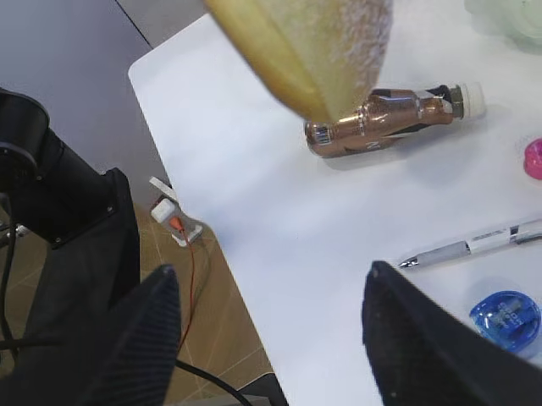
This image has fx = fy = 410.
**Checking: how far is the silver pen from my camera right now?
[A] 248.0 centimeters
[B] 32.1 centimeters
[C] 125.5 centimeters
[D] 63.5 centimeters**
B

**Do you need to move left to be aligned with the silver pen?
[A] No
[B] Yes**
A

